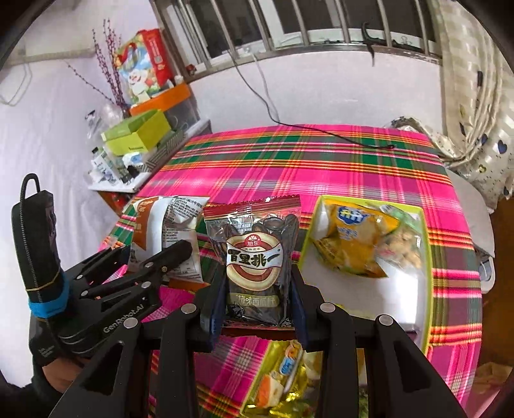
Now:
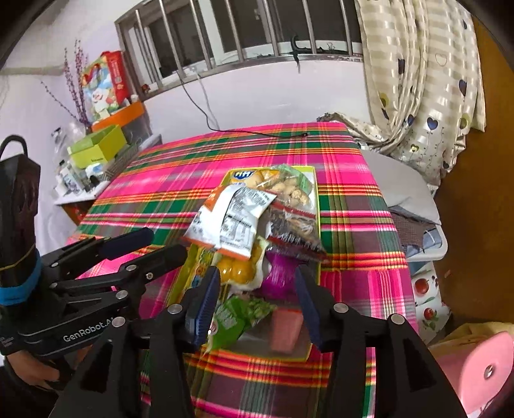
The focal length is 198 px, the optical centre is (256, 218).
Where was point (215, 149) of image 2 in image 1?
[285, 151]
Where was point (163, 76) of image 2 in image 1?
[211, 56]
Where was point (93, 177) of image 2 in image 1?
[132, 167]
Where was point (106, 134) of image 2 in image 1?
[146, 121]
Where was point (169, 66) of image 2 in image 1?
[218, 45]
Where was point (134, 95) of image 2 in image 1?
[178, 76]
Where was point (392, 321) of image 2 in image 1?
on the gripper
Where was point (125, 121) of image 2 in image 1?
[168, 105]
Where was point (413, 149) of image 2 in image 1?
[481, 170]
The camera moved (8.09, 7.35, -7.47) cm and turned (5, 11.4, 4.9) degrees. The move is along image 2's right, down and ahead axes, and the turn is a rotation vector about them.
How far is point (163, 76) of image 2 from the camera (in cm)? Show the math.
Same point in image 1: (211, 56)
Lens distortion: too large to triangulate
Depth ≈ 69.1 cm
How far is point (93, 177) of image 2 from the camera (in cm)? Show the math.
Same point in image 1: (132, 167)
Lens distortion: too large to triangulate
Depth ≈ 58.3 cm
